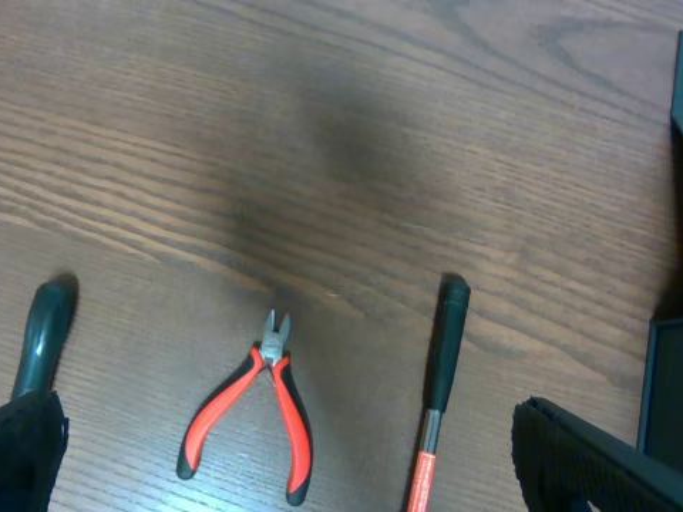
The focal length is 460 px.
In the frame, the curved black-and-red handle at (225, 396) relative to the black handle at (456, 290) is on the left.
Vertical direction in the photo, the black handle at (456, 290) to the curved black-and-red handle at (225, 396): down.
